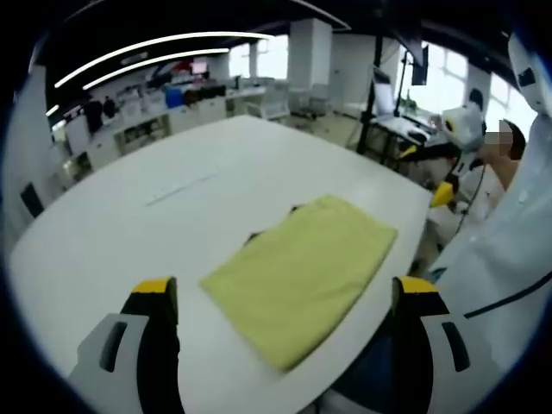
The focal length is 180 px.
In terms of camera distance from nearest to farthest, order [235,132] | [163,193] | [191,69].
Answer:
[163,193] < [235,132] < [191,69]

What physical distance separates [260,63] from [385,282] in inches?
248.44

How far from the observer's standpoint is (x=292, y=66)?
350.6 centimetres

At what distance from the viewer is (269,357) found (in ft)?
0.603

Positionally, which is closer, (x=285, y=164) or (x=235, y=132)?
(x=285, y=164)

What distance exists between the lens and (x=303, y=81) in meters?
3.555

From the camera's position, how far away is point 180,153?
0.663 meters

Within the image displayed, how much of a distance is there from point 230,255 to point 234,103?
11.340ft

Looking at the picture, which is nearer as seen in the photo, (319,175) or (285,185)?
(285,185)

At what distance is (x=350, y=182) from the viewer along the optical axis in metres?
0.526

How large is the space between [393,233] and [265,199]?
32.2cm

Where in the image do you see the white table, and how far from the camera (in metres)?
[129,233], 0.332 metres

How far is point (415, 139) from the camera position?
532mm

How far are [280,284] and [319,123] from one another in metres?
3.906

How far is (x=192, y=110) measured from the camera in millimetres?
1889

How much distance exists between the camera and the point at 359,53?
10.235 ft

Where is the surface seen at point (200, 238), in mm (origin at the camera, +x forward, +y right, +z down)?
(346, -171, 76)

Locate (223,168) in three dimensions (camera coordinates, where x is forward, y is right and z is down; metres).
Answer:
(0.565, -0.192, -0.107)
